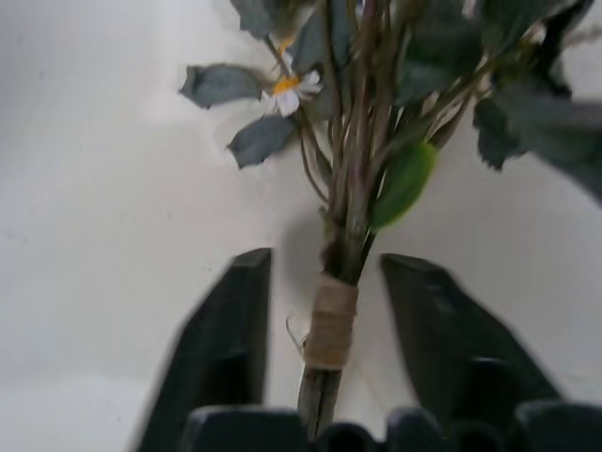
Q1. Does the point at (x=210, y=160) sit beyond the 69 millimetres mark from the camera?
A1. yes

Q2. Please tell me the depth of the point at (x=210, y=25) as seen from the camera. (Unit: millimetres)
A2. 129 millimetres

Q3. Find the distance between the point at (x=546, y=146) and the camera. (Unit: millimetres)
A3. 62 millimetres

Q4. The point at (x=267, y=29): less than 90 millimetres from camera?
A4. no

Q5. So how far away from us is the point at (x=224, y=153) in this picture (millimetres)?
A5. 126 millimetres

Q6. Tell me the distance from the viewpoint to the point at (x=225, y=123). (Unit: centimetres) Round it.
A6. 13 centimetres

